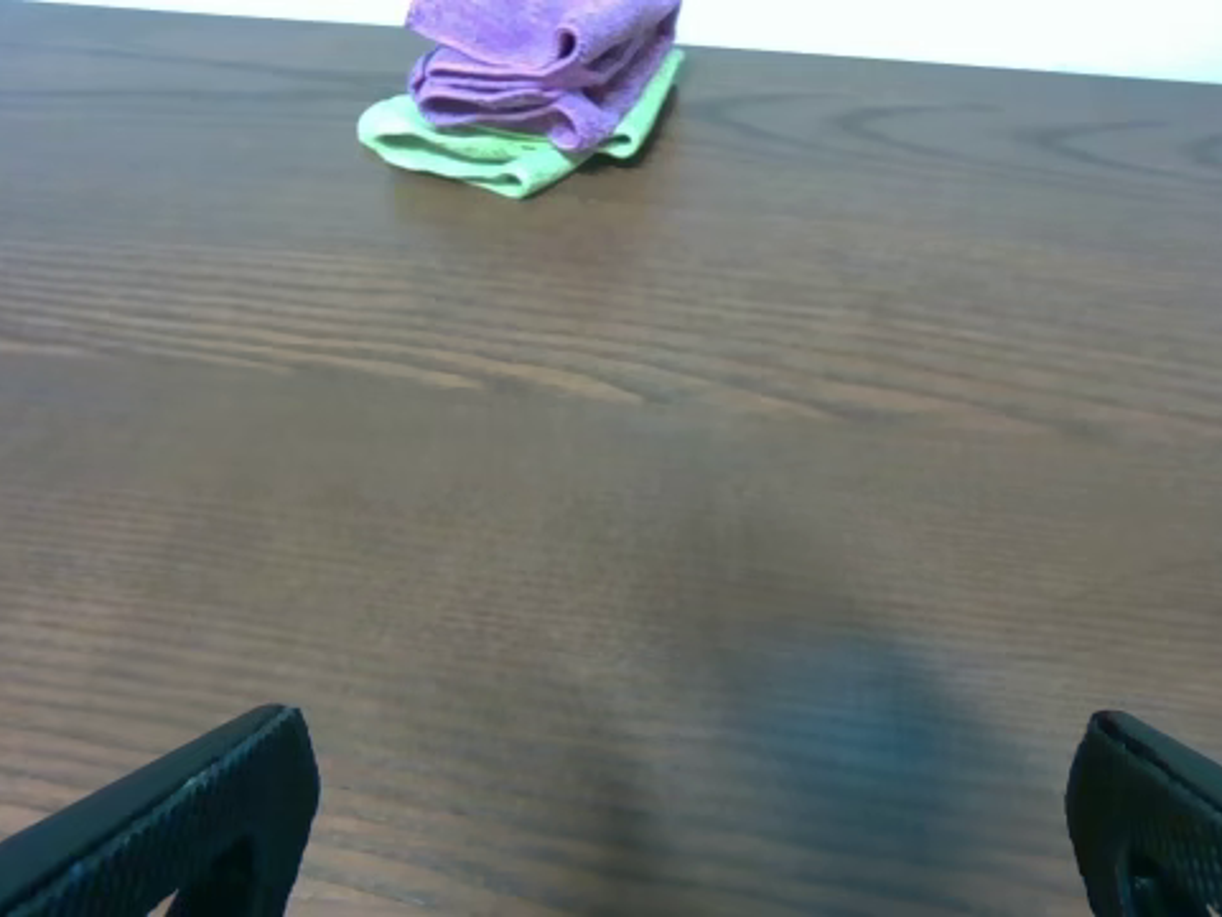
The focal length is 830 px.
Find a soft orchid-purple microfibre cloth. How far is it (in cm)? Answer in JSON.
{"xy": [523, 105], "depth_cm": 39.9}
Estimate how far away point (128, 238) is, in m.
0.38
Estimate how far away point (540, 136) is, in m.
0.42
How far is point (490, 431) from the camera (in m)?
0.31
